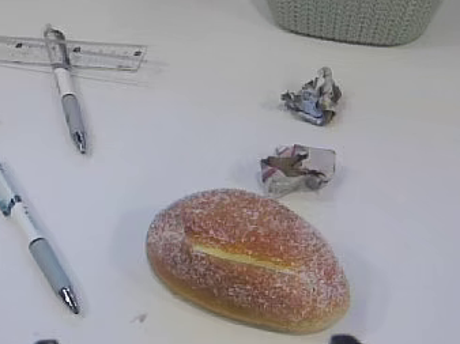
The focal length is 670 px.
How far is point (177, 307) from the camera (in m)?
0.38
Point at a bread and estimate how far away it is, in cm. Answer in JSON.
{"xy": [229, 249], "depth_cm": 33.8}
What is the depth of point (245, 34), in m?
0.54
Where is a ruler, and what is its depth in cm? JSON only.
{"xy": [87, 55], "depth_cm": 52.5}
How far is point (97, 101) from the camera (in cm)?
49.1
